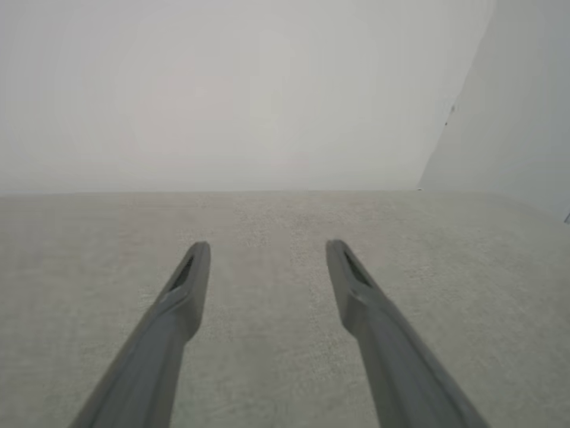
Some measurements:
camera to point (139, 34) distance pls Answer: Approximately 37.1 cm.
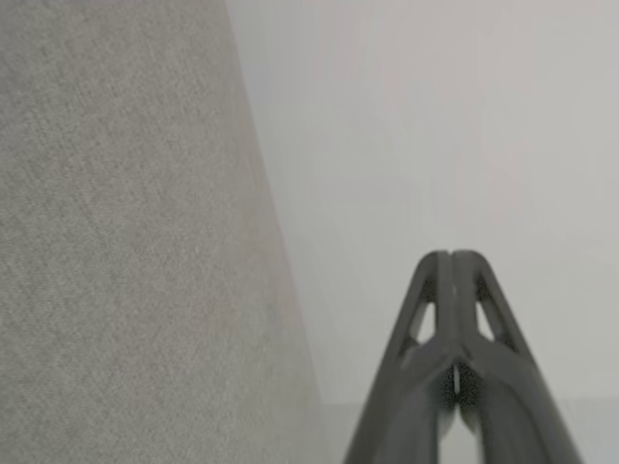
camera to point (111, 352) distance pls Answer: Approximately 25.7 cm.
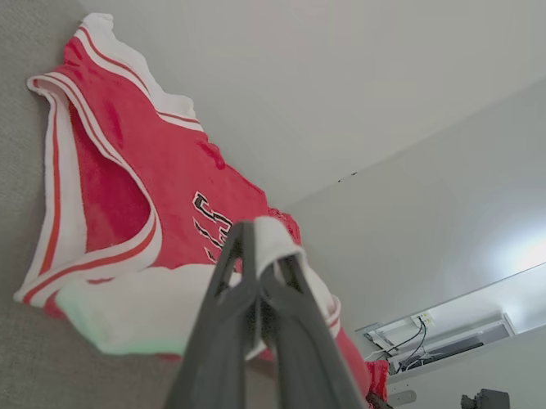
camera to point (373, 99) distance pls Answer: Approximately 72.2 cm.
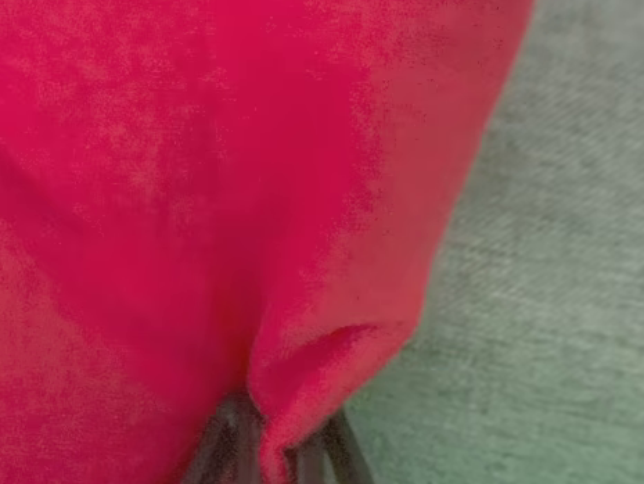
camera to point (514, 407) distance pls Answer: Approximately 9.3 cm.
